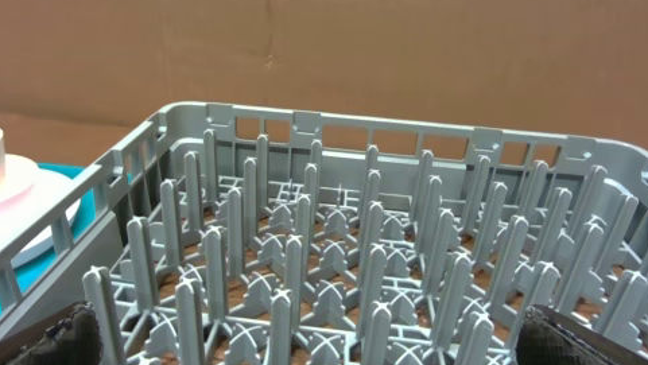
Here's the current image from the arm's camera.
the point at [451, 183] depth (from camera) ... 476 mm
the point at [340, 0] depth (from camera) ... 534 mm
the point at [299, 259] depth (from camera) ... 278 mm
the point at [143, 47] depth (from camera) ... 596 mm
the point at [481, 11] depth (from camera) ... 521 mm
the point at [317, 77] depth (from camera) ... 583 mm
the point at [523, 279] camera distance ... 381 mm
